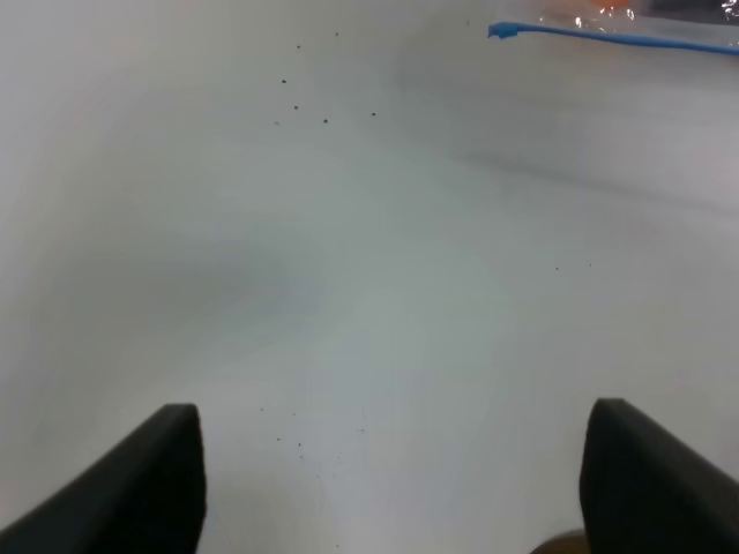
1. Tell me the sideways offset of the blue strip relative to the end effector. In inches, please. Leave out the unit. Count left as positive.
-3.6
2. I need the approach-axis distance from the fingertips to the blue strip. In inches, please. Leave out the unit.
17.2
3. What's the end-effector-frame vertical offset between the gripper's line and the blue strip? In inches, please. Leave out the unit. Count up as positive.
1.7
